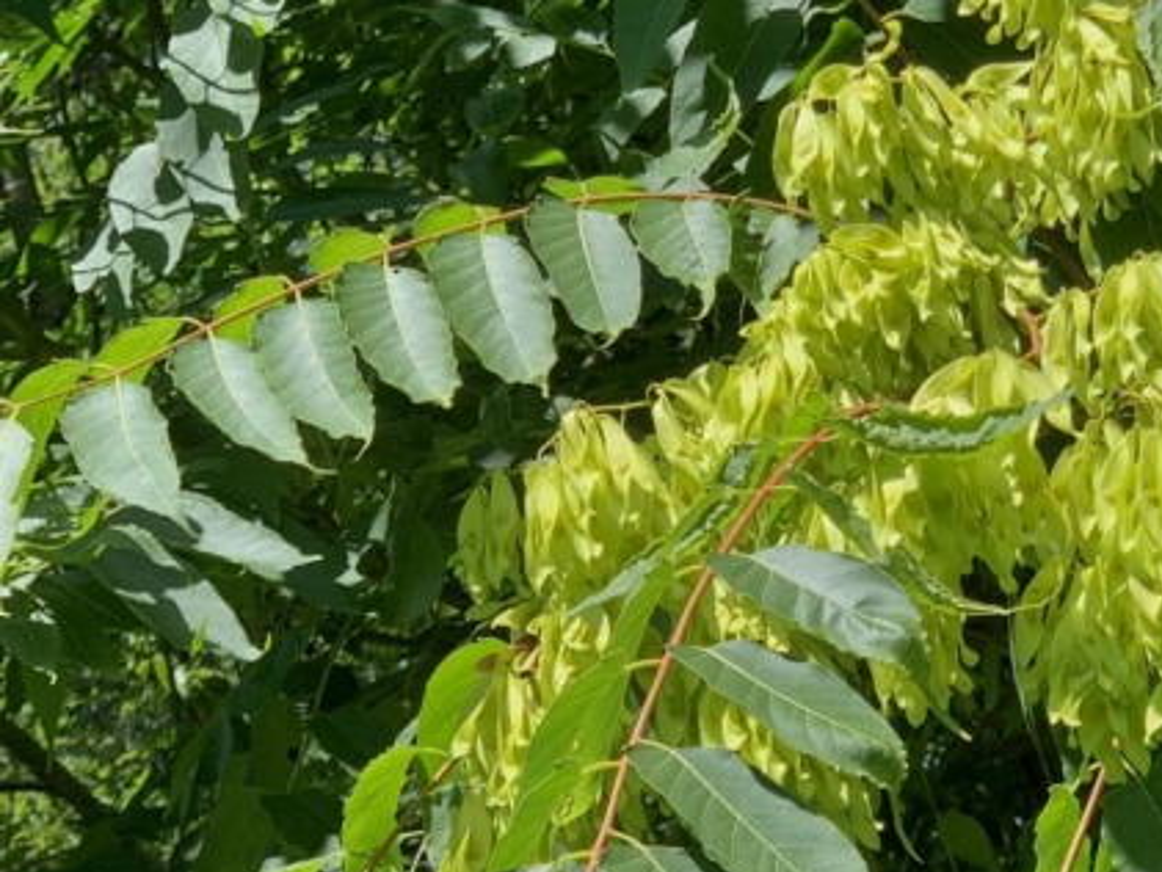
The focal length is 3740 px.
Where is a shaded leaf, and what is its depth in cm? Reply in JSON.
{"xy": [578, 729], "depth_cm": 118.4}
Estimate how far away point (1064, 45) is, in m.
1.310
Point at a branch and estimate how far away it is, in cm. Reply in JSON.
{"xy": [625, 763], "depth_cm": 119.6}
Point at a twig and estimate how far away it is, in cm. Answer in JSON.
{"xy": [382, 258], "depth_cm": 144.8}
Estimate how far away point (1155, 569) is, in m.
1.147
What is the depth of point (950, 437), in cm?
114.6
